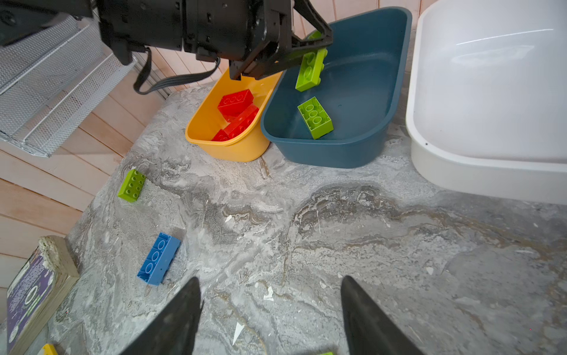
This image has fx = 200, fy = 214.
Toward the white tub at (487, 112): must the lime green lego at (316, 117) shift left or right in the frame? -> right
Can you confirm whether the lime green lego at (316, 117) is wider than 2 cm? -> Yep.
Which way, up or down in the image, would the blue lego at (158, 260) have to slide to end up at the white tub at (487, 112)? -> up
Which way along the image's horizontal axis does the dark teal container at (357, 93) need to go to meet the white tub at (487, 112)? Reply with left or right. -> right
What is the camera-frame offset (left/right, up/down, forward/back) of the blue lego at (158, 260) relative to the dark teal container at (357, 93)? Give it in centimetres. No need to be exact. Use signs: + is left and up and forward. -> [31, -24, -3]
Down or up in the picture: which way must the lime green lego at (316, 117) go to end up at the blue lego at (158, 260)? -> down
